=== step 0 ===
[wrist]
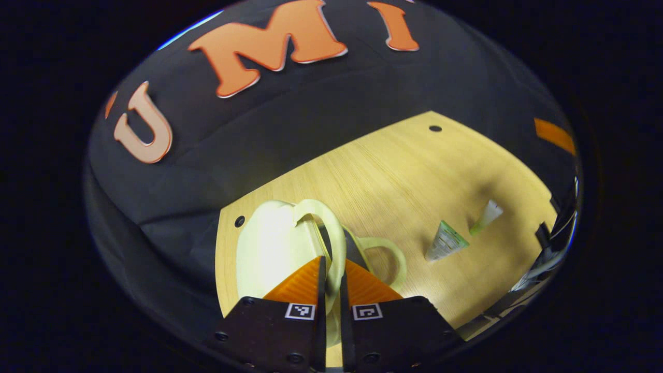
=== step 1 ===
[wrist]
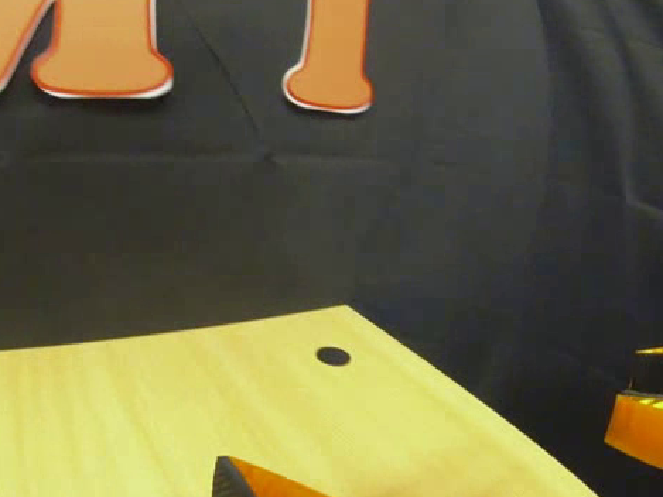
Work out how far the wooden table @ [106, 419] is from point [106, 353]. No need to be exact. In the real scene, the wooden table @ [106, 419] and point [106, 353] are separated by 6 inches, point to point.
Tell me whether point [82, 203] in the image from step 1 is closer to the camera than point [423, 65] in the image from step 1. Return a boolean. True
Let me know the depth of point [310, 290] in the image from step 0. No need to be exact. Point [310, 290] in the image from step 0 is at a depth of 3 inches.
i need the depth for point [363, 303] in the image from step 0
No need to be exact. The estimated depth of point [363, 303] in the image from step 0 from the camera is 3 inches.
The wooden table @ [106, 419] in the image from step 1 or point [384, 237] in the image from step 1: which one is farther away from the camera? Comparing point [384, 237] in the image from step 1 and the wooden table @ [106, 419] in the image from step 1, the more distant object is point [384, 237] in the image from step 1.
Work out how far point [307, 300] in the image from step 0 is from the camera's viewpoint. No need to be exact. The z-distance from the camera to point [307, 300] in the image from step 0 is 3 inches.
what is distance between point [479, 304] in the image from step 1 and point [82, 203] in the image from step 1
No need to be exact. distance from point [479, 304] in the image from step 1 to point [82, 203] in the image from step 1 is roughly 38 inches
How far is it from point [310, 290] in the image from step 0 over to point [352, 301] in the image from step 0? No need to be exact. The actual distance between point [310, 290] in the image from step 0 and point [352, 301] in the image from step 0 is close to 1 inch.
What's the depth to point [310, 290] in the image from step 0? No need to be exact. From the lens, point [310, 290] in the image from step 0 is about 3 inches away.
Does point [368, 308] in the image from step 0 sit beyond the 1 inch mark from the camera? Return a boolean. True
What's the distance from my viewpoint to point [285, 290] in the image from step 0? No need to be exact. The camera sees point [285, 290] in the image from step 0 at a depth of 3 inches.
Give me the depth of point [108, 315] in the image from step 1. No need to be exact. Relative to the camera, point [108, 315] in the image from step 1 sits at a depth of 22 inches.
